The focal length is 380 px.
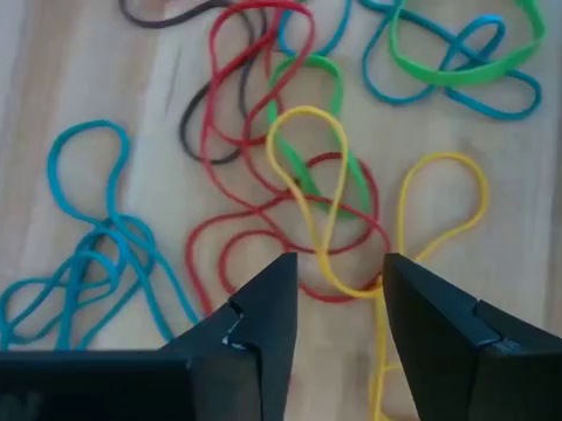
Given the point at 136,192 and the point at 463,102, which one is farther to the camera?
the point at 136,192

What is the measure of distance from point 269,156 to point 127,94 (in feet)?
0.25

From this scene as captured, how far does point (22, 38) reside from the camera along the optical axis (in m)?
0.20

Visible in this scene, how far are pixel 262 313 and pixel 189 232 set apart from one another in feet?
0.34

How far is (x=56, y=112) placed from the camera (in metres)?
0.19

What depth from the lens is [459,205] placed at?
0.15 m

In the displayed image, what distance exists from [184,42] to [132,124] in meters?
0.04

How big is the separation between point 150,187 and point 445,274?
0.424ft

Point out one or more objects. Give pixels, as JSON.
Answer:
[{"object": "yellow band", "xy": [317, 193]}]

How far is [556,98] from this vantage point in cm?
14.3

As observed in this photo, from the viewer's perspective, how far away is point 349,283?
150 mm

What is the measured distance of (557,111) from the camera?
14.3 cm

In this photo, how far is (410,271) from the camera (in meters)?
0.09

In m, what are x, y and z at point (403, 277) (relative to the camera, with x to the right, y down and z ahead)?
(0.029, 0.016, 0.087)

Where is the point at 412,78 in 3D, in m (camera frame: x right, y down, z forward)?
(0.056, -0.055, 0.156)

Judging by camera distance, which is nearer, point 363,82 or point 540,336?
point 540,336

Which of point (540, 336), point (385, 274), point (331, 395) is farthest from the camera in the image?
point (331, 395)

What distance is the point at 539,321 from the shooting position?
0.441 feet
